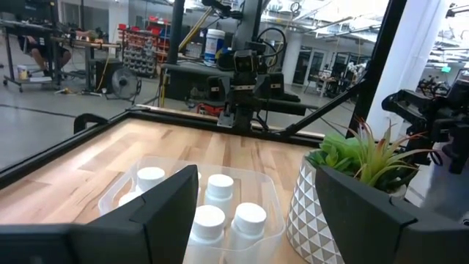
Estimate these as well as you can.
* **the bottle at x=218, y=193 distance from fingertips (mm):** 241
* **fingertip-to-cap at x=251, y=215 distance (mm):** 192
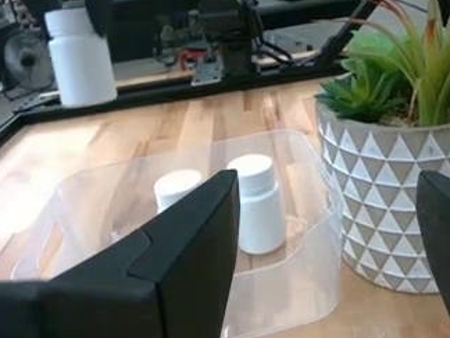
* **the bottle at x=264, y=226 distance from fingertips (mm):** 268
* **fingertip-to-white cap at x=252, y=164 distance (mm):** 253
